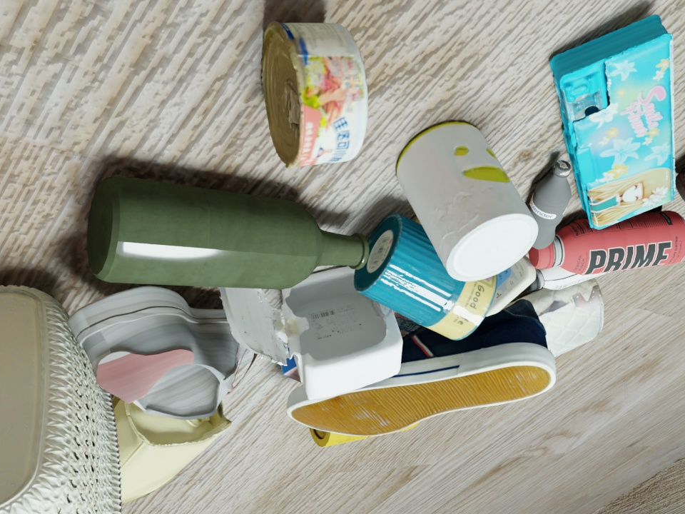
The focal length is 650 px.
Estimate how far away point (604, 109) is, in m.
0.576
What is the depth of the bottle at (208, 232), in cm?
49.5
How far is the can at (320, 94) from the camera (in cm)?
40.3
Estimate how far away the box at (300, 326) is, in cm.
59.0
